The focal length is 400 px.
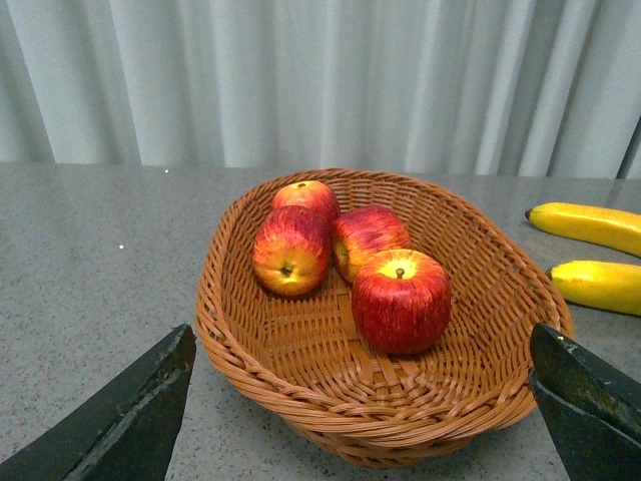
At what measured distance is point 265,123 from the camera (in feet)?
2.15

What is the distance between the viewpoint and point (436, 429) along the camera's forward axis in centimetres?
17.0

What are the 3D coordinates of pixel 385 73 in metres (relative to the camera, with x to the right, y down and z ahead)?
(0.102, -0.269, 0.621)

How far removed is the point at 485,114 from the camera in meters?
0.64

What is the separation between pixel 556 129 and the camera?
0.63 meters

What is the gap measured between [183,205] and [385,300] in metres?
0.37

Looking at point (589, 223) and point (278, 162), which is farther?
point (278, 162)

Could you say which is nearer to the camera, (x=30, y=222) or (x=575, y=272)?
(x=575, y=272)

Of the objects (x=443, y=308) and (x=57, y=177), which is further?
(x=57, y=177)

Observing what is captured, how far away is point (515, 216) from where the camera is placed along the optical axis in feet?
1.72

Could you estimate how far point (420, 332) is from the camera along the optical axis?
0.25m

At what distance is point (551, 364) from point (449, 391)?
0.18m

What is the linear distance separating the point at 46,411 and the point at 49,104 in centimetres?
56.1

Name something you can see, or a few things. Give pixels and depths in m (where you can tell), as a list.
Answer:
- basket (300, 381)
- apples (402, 301): 0.244 m

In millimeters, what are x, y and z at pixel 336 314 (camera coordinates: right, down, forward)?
(13, 55, 324)

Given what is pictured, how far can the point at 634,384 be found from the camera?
0.07m

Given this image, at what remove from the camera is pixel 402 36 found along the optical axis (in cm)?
58.9

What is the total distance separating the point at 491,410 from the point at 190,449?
0.545 ft
